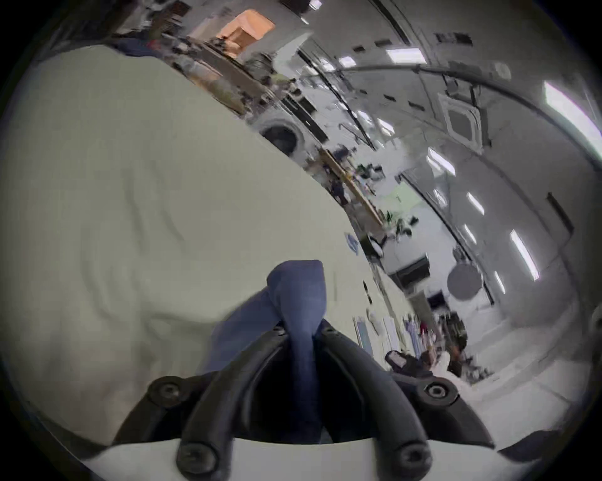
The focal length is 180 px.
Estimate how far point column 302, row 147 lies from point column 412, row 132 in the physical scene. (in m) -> Somewhere around 6.767 metres.
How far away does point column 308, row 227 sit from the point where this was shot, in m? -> Approximately 0.672 metres.
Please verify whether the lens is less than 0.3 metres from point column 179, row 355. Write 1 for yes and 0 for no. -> 1
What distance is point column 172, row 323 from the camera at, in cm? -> The camera is 17.1 centimetres from point column 172, row 323.
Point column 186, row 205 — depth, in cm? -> 27.9 centimetres from the camera.
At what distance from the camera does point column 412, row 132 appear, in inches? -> It's 209.7 inches away.
